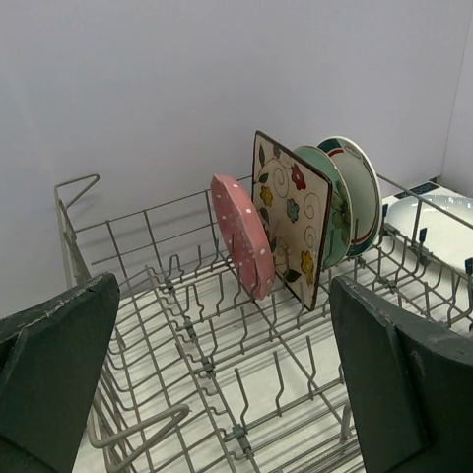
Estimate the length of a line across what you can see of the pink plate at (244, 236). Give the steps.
True size ≈ 18.0 cm
Edge pixels: (218, 174), (268, 293)
Size in pixels = sqrt((268 - 218)^2 + (293 - 174)^2) = 129 px
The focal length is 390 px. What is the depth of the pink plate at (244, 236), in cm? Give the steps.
Distance = focal length * true size / size in pixels = 390 * 18.0 / 129 = 54.4 cm
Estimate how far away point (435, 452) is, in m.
0.073
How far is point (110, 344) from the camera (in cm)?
60.9
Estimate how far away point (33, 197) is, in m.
0.558
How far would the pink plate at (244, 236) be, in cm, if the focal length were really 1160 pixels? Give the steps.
Distance = focal length * true size / size in pixels = 1160 * 18.0 / 129 = 161.9 cm
